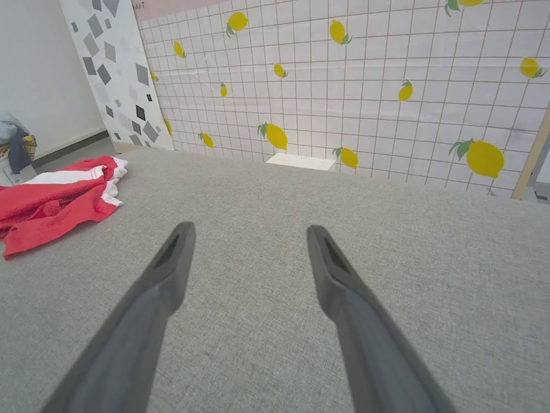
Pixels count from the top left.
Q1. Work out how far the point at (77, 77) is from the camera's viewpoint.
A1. Approx. 63.3 in.

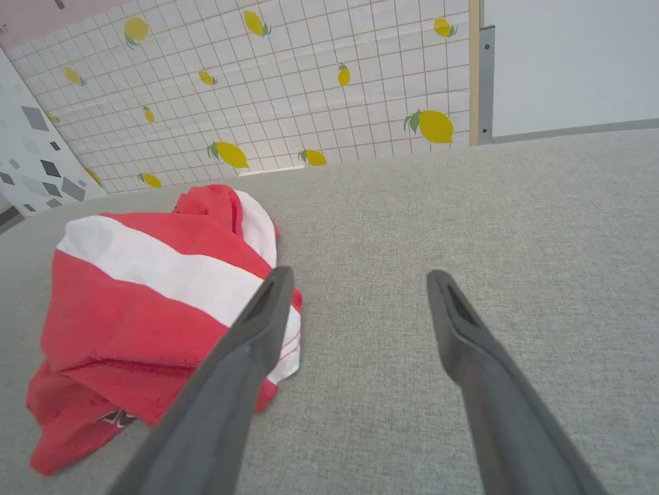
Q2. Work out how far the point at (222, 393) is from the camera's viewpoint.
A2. Approx. 2.7 in.

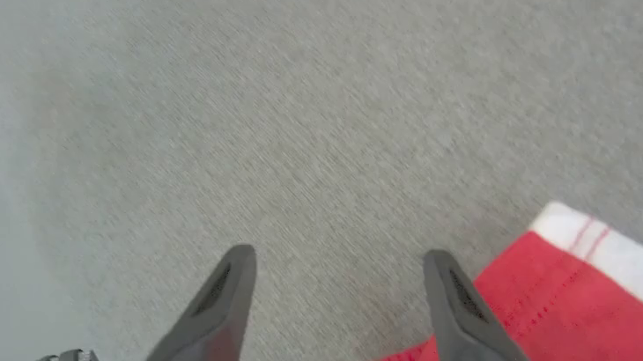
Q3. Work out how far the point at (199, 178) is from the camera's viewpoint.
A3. Approx. 8.8 in.

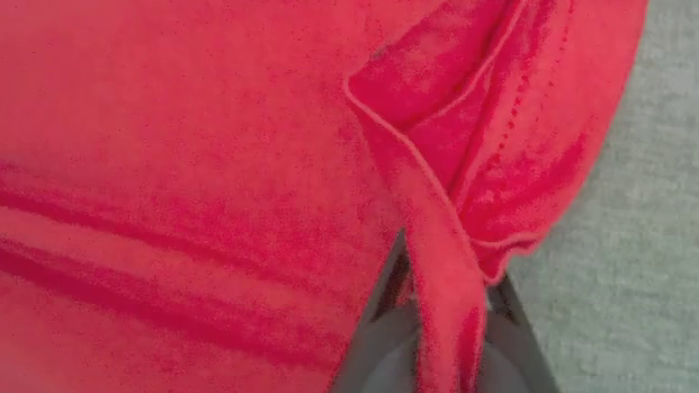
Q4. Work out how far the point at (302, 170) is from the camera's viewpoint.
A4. Approx. 4.6 in.

